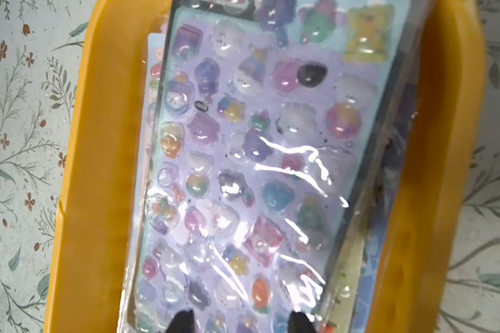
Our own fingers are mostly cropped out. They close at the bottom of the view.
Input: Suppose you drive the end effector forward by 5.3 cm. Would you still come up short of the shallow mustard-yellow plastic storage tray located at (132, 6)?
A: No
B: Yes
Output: B
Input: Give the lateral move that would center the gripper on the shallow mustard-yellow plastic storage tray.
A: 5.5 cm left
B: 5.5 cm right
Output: A
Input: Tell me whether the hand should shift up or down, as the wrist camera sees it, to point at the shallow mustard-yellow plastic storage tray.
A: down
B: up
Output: B
